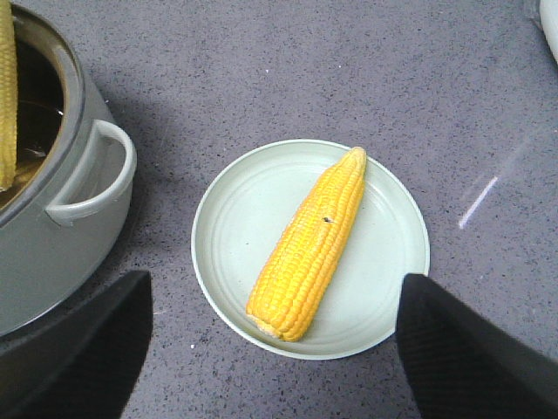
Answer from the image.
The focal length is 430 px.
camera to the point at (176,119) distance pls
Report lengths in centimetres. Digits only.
45.2
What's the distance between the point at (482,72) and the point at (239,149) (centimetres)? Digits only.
29.7
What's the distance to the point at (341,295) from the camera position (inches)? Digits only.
14.0
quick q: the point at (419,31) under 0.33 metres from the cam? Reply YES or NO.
NO
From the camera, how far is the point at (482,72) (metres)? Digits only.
0.502
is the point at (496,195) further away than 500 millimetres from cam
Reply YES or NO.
NO
